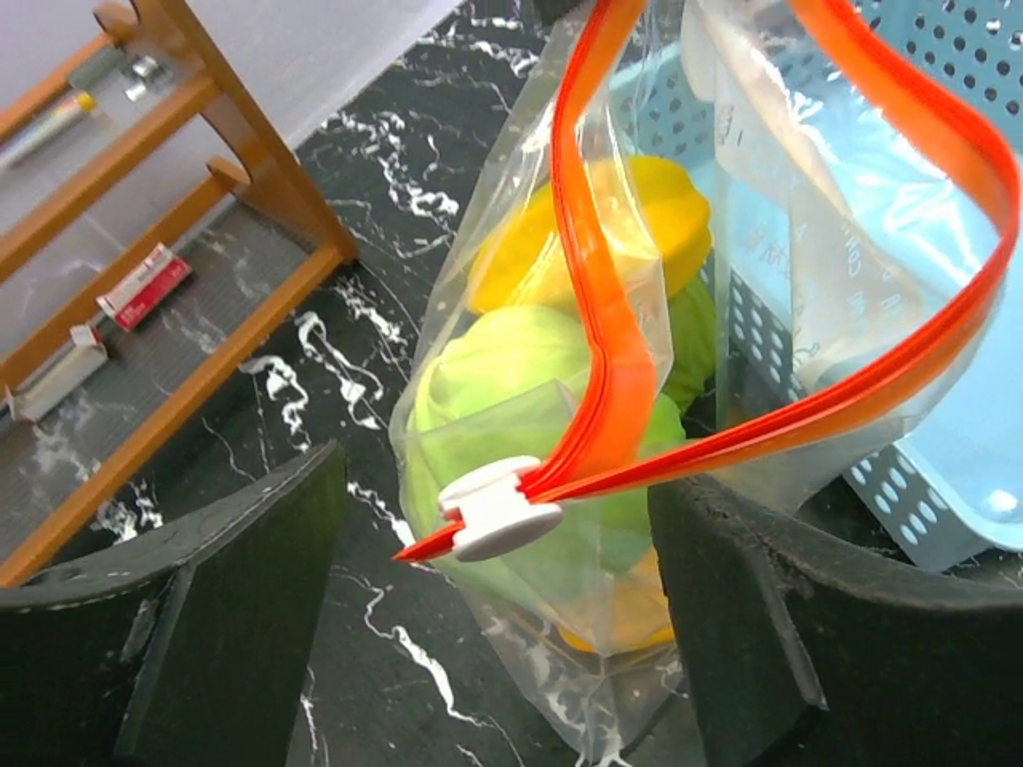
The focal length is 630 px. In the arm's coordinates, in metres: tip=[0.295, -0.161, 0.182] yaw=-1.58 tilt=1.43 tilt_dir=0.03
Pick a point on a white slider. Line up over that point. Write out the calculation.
White slider: at (499, 515)
Spot straight below the gripper: (594, 616)
Gap right in the image ~ 0.009 m, ignoring height (the point only appears left of the landing spot because of the viewpoint)
Gap up in the image ~ -0.023 m, ignoring height (the point only appears above the landing spot because of the viewpoint)
Image right, in the arm's axes = (cos(yaw), sin(yaw)) = (cos(-1.58), sin(-1.58)) = (-0.009, -1.000)
Image up, in the arm's axes = (-sin(yaw), cos(yaw)) = (1.000, -0.009)
Move = gap right * image right + gap up * image up = 0.009 * (-0.009, -1.000) + (-0.023) * (1.000, -0.009) = (-0.023, -0.009) m
New position = tip + move = (0.295, -0.161) + (-0.023, -0.009) = (0.272, -0.170) m
Distance to move = sqrt((-0.023)**2 + (-0.009)**2) = 0.025 m
Lined up already (within 0.02 m)? 0.025 >= 0.02, so no
